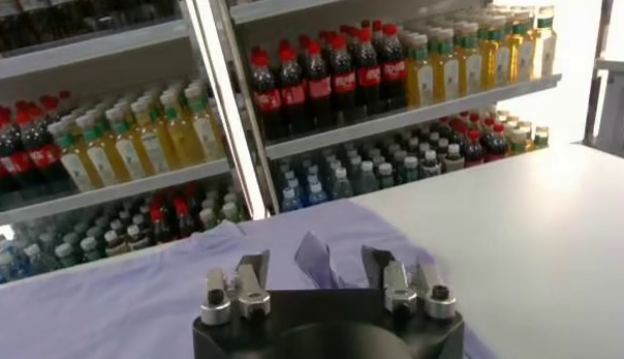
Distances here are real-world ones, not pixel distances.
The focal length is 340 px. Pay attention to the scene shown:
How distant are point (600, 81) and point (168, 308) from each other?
112.6cm

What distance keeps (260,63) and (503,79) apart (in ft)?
2.244

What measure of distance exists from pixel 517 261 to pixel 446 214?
92 millimetres

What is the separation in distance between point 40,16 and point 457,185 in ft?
3.253

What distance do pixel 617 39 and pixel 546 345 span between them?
3.314 feet

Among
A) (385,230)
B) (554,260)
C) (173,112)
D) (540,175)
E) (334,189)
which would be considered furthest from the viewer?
(334,189)

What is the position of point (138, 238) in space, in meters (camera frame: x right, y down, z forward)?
(-0.504, 0.171, 0.986)

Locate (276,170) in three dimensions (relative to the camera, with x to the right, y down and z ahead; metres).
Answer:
(-0.123, -0.032, 1.185)

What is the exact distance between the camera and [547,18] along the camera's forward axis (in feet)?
3.069

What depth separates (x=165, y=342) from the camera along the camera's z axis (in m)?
0.290

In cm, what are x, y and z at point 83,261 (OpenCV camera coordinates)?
(-68.5, 24.4, 100.7)

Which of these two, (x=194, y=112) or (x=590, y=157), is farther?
(x=194, y=112)

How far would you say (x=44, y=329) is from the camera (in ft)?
1.102

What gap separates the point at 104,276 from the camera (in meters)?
0.400

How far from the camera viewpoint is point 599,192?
1.177ft

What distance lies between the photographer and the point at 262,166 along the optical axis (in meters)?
0.936

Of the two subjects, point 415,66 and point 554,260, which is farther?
point 415,66

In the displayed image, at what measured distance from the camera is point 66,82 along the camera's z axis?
1.125m

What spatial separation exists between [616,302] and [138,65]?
4.233 feet

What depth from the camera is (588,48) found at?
0.974 metres

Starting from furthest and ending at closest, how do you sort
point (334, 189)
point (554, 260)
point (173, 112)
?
point (334, 189)
point (173, 112)
point (554, 260)

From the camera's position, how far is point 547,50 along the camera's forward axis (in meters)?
0.957

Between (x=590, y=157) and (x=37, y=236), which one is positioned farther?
(x=37, y=236)
